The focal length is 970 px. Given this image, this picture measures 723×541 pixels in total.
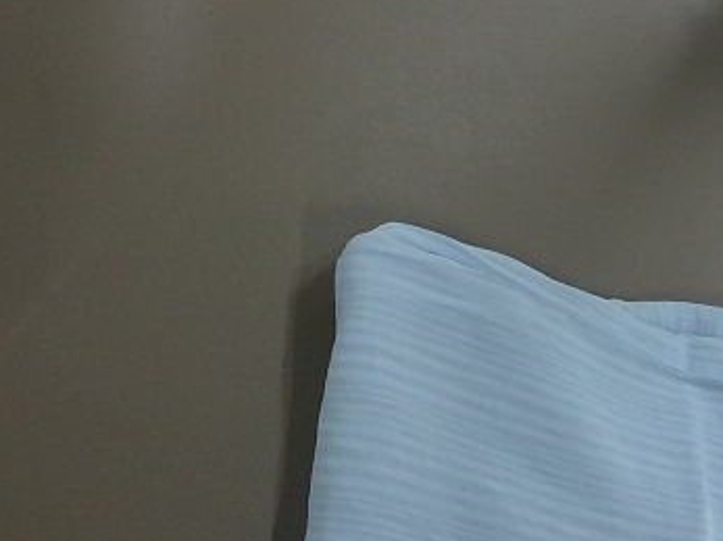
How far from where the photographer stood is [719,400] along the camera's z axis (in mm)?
419

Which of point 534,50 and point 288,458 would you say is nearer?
point 288,458

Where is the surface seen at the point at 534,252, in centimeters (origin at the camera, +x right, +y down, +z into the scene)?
(7.2, -0.7, 40.1)

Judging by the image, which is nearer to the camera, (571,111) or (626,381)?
(626,381)

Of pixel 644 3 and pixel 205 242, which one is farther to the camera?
pixel 644 3

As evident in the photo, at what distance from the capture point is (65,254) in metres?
0.315

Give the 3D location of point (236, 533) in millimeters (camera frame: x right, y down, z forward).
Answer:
(-39, 83, 314)

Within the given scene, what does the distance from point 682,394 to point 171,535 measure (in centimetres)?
22.2

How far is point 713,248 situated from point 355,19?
7.82 inches

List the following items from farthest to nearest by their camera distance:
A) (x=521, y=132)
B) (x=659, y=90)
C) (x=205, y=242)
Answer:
1. (x=659, y=90)
2. (x=521, y=132)
3. (x=205, y=242)

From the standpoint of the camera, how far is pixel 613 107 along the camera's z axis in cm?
44.5

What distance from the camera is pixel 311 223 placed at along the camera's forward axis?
1.175ft

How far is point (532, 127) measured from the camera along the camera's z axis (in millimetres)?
419

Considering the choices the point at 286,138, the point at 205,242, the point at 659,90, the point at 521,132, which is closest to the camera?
the point at 205,242

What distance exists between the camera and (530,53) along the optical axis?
0.431 m

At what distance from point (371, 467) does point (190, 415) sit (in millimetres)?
65

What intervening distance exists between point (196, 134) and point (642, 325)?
8.01 inches

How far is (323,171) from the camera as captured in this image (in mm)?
367

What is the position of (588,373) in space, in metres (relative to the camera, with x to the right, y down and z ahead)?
(0.092, 0.042, 0.392)

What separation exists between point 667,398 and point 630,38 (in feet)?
0.583

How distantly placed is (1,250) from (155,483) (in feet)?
0.284

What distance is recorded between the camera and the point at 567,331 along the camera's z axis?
393mm

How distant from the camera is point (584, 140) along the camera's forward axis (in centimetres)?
43.1
